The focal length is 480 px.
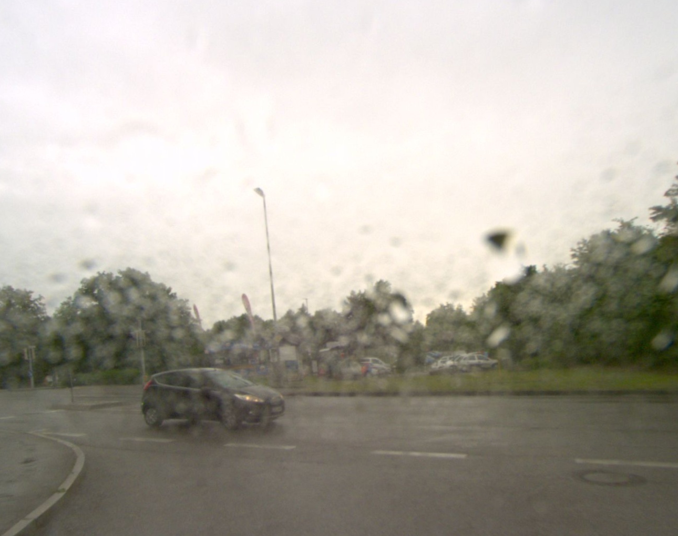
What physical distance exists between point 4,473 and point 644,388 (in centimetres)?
1877

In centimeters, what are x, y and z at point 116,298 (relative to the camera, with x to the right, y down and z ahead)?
(-2554, 367, 5454)

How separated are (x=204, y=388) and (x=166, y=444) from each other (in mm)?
2712

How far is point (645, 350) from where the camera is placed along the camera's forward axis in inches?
831

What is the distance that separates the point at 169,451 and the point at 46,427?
6813 millimetres

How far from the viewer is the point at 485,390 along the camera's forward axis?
64.8 feet

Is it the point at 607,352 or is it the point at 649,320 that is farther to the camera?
the point at 607,352

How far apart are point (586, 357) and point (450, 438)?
21.1 metres

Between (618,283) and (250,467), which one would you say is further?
(618,283)

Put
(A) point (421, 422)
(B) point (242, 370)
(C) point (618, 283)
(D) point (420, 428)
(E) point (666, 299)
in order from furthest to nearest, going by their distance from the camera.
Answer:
(B) point (242, 370)
(C) point (618, 283)
(E) point (666, 299)
(A) point (421, 422)
(D) point (420, 428)

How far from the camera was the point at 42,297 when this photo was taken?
6382 centimetres

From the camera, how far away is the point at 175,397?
11326mm

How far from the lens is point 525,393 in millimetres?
16984

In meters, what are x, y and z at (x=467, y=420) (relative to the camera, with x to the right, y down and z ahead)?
(3.28, 3.90, 11.81)

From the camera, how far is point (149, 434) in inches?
441

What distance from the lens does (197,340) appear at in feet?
238

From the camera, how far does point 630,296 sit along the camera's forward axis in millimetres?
25905

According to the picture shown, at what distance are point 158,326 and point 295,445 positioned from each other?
47.9 metres

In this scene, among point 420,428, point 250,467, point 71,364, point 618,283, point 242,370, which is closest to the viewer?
point 250,467

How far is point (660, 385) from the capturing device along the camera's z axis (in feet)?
57.2

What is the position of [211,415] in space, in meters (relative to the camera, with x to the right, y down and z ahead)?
(-3.02, 3.45, 10.72)

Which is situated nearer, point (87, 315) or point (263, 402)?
point (263, 402)

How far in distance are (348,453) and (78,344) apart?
5119 centimetres
